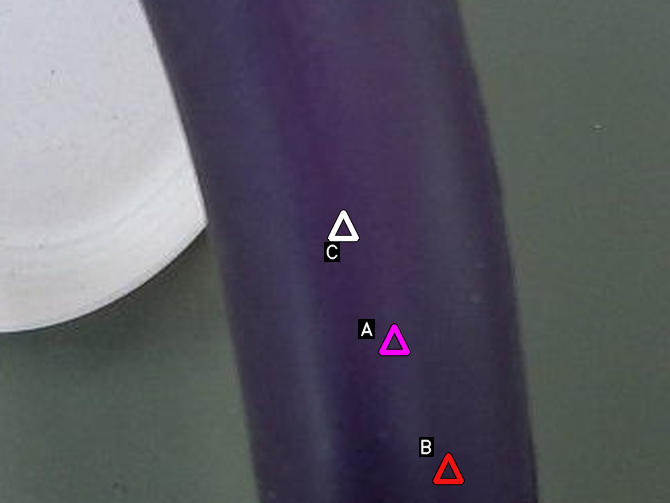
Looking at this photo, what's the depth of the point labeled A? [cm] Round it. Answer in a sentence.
The point labeled A sits about 11 cm away.
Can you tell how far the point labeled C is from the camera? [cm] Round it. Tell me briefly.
Close to 11 cm.
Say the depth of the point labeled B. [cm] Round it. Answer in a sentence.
It's about 11 cm away.
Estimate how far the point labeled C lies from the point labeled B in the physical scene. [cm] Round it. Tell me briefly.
roughly 3 cm
